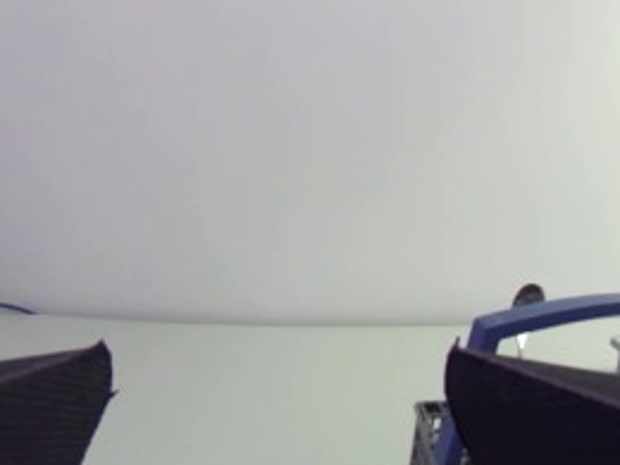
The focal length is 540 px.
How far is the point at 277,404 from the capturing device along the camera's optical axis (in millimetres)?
576

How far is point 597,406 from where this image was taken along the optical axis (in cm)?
6.1

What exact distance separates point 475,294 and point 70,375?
2.726 ft

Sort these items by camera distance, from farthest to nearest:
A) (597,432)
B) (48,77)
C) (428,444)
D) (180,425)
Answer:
(48,77)
(180,425)
(428,444)
(597,432)

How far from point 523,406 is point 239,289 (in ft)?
2.42

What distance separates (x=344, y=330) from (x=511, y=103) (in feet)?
1.43

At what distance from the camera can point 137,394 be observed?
0.57 metres

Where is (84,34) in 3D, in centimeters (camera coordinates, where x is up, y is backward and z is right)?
(28.5, -69.3, -32.1)

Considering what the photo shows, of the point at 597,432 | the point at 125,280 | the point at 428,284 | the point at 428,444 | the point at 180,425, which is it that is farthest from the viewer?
the point at 428,284

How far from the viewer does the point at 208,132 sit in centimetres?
74.6

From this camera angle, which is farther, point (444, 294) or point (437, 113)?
point (444, 294)

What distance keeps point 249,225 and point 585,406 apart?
729 millimetres

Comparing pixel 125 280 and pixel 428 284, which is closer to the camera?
pixel 125 280

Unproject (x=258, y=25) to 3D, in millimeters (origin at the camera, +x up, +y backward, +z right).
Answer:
(293, -722, -70)

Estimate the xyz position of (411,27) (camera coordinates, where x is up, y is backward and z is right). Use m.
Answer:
(0.300, -0.747, 0.152)

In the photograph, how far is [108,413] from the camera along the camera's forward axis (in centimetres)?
51.9

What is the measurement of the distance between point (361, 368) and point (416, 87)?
16.06 inches

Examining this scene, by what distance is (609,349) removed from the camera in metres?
0.74

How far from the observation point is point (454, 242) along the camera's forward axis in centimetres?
82.4

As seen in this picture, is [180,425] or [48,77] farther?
[48,77]

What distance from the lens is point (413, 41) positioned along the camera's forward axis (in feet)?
2.47

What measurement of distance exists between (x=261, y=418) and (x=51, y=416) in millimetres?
499

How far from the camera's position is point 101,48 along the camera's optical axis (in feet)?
2.30
